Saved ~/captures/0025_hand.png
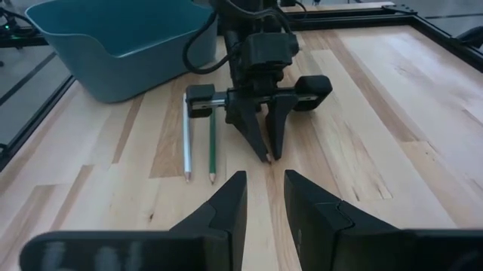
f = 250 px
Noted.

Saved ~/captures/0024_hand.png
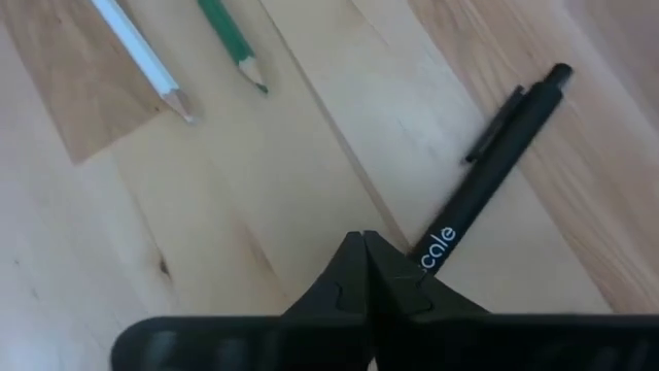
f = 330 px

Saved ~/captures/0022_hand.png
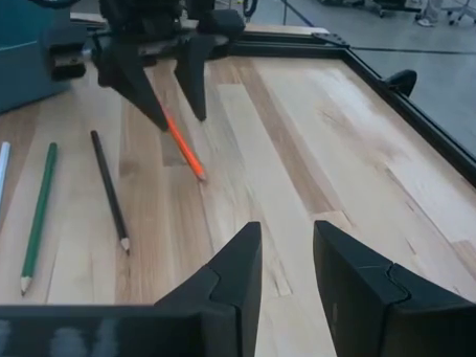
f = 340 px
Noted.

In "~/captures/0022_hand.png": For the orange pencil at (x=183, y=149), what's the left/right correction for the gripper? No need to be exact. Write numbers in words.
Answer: Left: nine centimetres.
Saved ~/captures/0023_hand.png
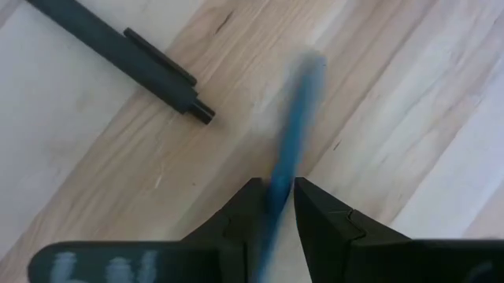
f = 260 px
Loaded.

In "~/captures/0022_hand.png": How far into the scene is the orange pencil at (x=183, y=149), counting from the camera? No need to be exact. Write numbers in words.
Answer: Thirty-eight centimetres.
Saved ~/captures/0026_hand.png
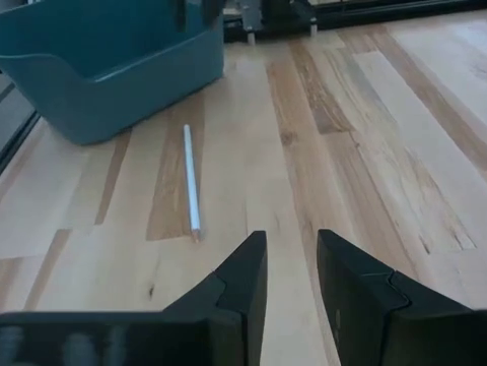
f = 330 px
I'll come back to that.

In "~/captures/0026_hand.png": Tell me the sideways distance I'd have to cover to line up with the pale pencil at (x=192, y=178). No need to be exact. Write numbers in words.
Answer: Left: eight centimetres.
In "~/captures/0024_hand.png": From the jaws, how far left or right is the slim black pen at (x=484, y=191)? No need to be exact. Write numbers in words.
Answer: Right: three centimetres.
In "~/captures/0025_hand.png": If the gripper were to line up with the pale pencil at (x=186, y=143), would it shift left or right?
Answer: Left.
